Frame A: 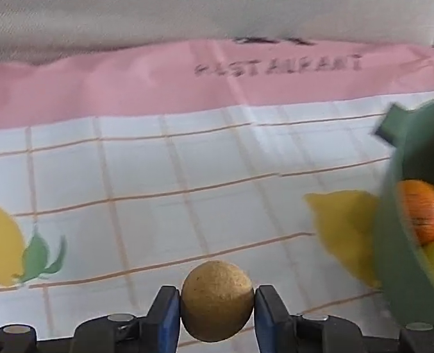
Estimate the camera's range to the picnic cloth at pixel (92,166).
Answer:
30.5 cm from the camera.
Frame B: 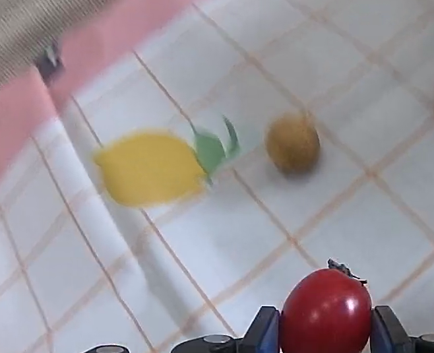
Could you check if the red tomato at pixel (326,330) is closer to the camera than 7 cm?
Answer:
Nope
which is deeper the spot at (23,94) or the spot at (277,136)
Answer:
The spot at (23,94) lies farther out.
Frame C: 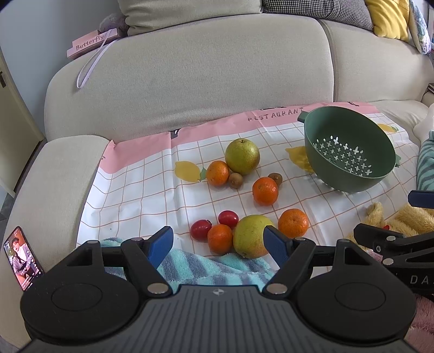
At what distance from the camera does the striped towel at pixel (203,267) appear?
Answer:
21.1 cm, roughly.
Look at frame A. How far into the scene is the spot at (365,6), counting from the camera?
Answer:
Depth: 47.9 cm.
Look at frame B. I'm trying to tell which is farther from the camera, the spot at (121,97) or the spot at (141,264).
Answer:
That would be the spot at (121,97).
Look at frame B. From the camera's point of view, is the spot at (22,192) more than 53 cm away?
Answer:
Nope
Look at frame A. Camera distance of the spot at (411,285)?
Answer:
23.1 cm, roughly.
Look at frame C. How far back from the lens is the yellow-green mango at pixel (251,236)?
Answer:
Maybe 25.2 cm.
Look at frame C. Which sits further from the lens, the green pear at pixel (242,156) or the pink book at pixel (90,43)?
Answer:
The pink book, by depth.
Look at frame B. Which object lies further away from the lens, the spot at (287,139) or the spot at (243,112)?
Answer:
I'd go with the spot at (243,112).
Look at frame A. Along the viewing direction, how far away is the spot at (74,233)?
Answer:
Estimated at 27.6 cm.
